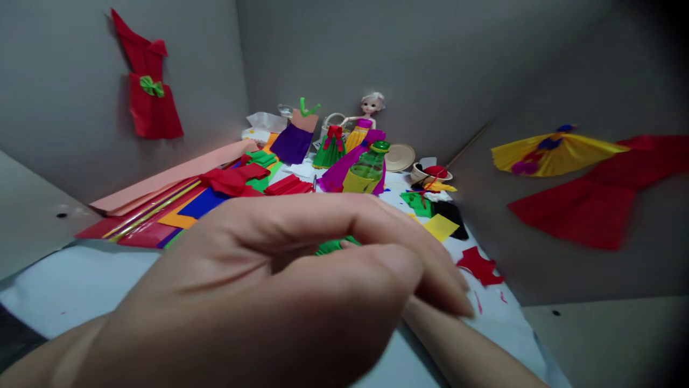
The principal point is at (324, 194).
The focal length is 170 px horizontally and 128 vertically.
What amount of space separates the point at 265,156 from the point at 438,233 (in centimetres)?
58.0

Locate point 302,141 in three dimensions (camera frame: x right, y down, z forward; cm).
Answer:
(-6.9, -22.0, 52.5)

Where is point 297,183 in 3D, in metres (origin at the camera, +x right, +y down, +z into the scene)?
(-0.076, -0.041, 0.475)

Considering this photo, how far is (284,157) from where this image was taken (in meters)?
0.569

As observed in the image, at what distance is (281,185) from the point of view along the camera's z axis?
43.7 cm

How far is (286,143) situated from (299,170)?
12.1cm

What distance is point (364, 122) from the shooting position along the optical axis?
0.514 metres

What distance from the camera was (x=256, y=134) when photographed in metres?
0.612

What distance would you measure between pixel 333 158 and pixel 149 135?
441 mm

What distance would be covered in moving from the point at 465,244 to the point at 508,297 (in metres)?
0.137

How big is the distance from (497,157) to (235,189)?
66.0cm

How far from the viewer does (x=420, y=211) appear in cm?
48.6

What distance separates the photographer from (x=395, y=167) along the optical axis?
2.172 feet

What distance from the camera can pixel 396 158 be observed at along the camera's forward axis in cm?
64.4

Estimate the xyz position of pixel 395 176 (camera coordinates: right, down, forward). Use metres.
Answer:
(0.283, -0.096, 0.669)

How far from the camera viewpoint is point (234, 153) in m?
0.495

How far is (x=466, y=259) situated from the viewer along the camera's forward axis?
364 millimetres
